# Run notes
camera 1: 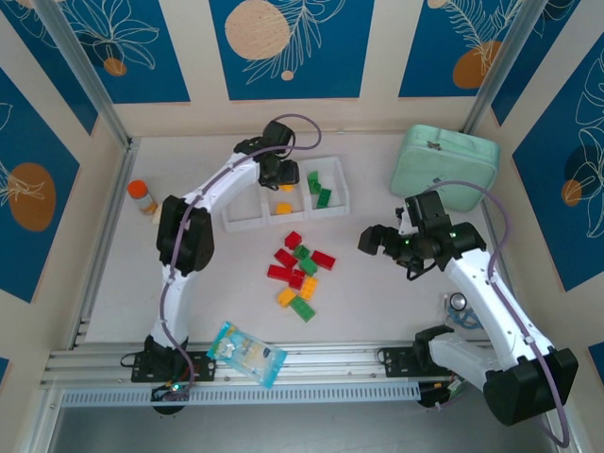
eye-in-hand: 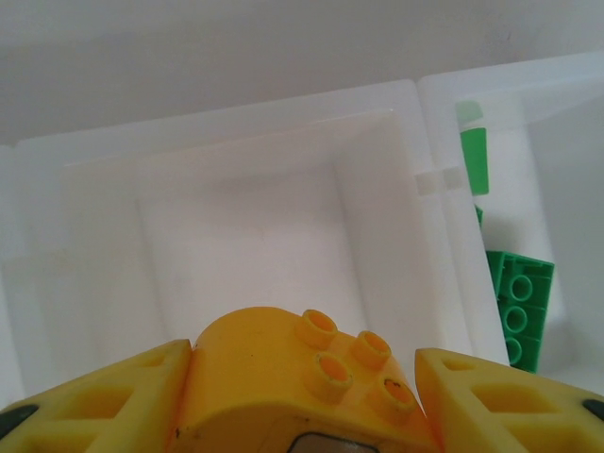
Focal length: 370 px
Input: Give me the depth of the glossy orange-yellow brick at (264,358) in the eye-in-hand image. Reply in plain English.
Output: 7.2 centimetres, roughly.
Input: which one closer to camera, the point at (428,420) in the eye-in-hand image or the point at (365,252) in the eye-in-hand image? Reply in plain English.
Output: I'd say the point at (428,420) in the eye-in-hand image.
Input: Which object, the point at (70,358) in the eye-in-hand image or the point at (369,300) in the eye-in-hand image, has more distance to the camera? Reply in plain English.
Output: The farther one is the point at (369,300) in the eye-in-hand image.
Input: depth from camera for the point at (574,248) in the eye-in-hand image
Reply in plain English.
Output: It's about 20.3 centimetres away.
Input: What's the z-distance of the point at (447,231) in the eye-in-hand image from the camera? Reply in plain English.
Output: The camera is 12.2 centimetres from the point at (447,231) in the eye-in-hand image.
